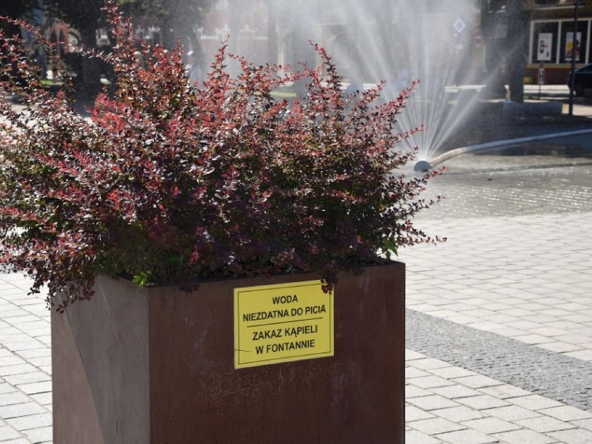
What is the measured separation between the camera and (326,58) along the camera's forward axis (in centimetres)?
644

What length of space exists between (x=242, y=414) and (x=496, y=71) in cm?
5100

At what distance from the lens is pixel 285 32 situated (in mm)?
57119

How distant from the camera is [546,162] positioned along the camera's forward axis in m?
28.1

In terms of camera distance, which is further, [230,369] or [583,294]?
[583,294]

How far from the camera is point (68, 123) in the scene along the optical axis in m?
6.28

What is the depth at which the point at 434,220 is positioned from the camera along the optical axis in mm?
18192

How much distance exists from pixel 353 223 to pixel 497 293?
22.3ft

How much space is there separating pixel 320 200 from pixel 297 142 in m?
0.29

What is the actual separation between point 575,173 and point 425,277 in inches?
483

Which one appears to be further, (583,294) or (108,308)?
(583,294)

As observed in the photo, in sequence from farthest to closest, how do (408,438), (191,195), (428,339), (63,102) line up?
(428,339) > (408,438) > (63,102) > (191,195)

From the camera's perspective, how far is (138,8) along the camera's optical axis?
253ft

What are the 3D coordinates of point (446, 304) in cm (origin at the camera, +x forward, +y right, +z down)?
(1204, 110, 60)

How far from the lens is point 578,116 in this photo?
1777 inches

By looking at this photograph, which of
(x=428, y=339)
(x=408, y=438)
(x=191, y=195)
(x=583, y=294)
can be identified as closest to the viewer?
(x=191, y=195)

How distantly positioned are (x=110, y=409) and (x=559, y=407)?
319 cm

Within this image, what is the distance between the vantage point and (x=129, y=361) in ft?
18.3

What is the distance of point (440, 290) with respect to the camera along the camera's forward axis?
502 inches

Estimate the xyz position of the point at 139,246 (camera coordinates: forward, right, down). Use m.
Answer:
(5.36, -0.51, 0.08)

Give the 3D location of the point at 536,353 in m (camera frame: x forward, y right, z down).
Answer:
(9.91, 1.44, 0.79)

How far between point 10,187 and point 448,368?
4013mm

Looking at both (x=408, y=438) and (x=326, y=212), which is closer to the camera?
(x=326, y=212)
